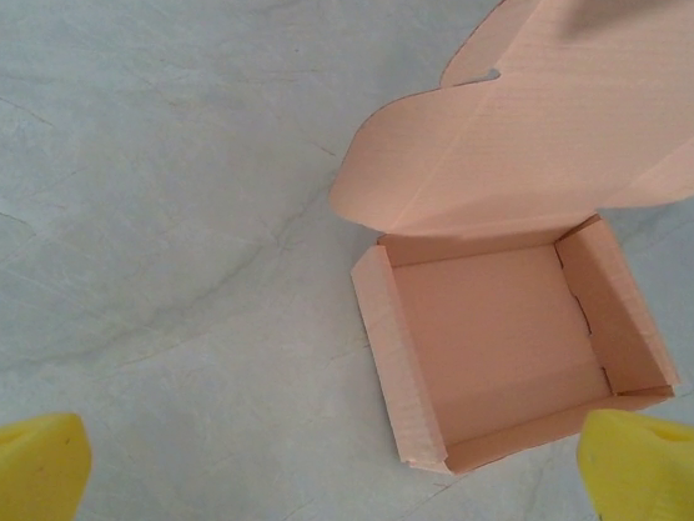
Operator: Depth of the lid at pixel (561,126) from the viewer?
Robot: ~7.5 inches
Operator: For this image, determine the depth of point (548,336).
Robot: ~11.8 inches
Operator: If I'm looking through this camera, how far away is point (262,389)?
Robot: ~9.2 inches
